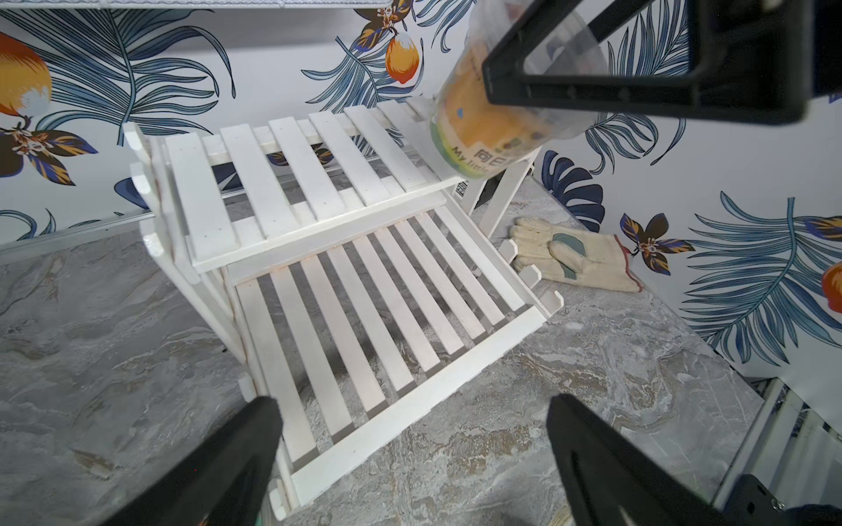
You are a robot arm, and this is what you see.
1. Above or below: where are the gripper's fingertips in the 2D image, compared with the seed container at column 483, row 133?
The gripper's fingertips appear below the seed container at column 483, row 133 in the 2D image.
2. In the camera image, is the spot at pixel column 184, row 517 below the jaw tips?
Yes.
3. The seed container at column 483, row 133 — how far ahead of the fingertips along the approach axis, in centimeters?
10.9 cm more.
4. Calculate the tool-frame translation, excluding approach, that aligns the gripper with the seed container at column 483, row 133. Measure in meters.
You'd move 0.038 m right and 0.067 m up.
